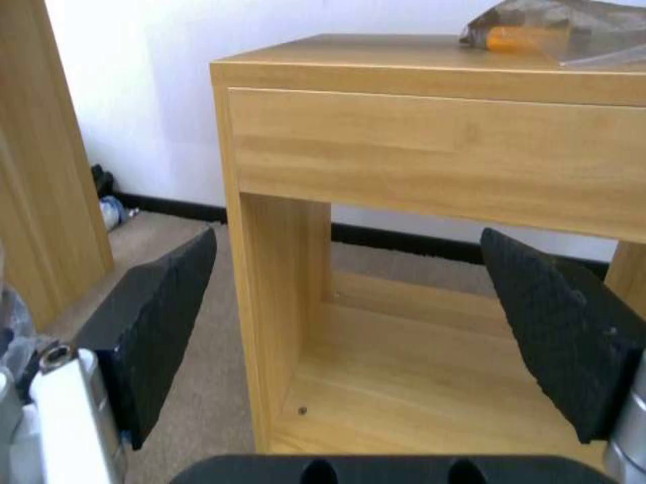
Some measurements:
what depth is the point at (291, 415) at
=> 560 millimetres
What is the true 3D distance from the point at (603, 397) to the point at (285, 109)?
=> 280 millimetres
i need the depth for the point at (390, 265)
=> 1007 millimetres
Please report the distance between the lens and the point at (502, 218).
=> 287 millimetres
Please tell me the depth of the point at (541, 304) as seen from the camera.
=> 94 millimetres
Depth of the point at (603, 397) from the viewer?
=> 76 millimetres
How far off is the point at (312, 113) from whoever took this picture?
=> 301 millimetres
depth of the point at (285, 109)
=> 307 millimetres
